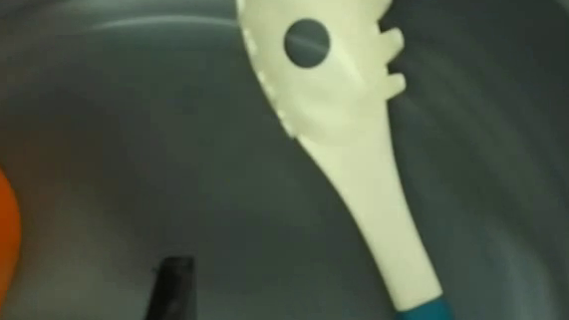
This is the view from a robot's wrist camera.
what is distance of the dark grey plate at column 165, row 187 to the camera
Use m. About 0.187 meters
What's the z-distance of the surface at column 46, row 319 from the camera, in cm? About 18.6 centimeters
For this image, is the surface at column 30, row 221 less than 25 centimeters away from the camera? Yes
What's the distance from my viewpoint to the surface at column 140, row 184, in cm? About 18.7 centimeters
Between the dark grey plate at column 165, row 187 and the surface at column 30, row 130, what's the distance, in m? About 0.038 meters
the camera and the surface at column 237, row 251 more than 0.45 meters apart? No
